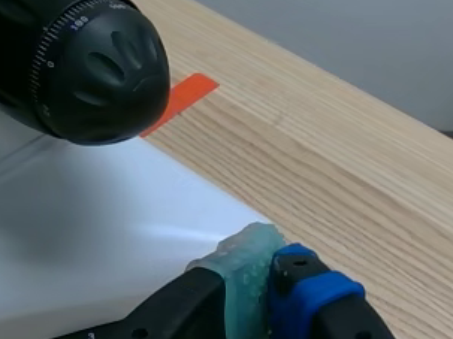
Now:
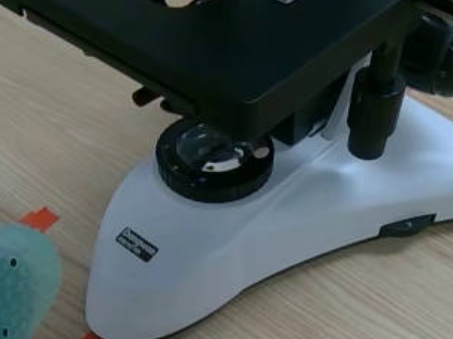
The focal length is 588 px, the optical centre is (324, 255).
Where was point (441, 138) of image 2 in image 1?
[150, 196]
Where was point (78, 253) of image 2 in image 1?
out of view
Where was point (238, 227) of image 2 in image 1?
out of view
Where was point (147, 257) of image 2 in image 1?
out of view
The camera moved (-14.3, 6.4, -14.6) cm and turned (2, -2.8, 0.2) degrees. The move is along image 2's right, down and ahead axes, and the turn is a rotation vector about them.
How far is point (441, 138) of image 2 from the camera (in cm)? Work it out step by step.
In image 1: (150, 196)
Lens distortion: small
Without the rotation = (150, 196) rotated by (-2, 2.8, -0.2) degrees = (181, 218)
Disparity in x = 181 - 441 = -260 px
Pixels from centre = 181 - 324 = -143 px
Depth = (focal length × move right - pixels from centre × move ahead) / disparity = (588 × (-14.3) - (-143) × (-14.6)) / (-260) = (-8408.4 - 2087.8) / (-260) = -10496.2 / (-260) = 40.4 cm
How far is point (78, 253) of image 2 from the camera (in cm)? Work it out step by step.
In image 1: out of view, so can't triangulate
Estimated depth ≈ 37.3 cm
